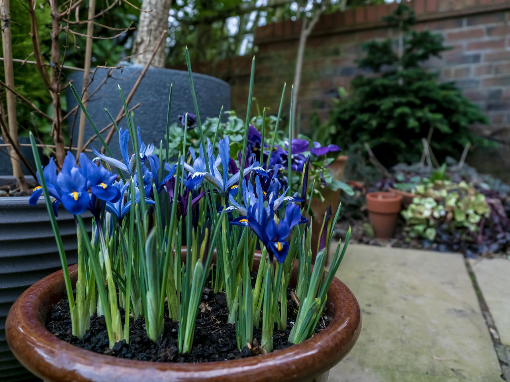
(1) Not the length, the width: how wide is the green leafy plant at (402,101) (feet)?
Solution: 2.0
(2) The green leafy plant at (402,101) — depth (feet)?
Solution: 6.1
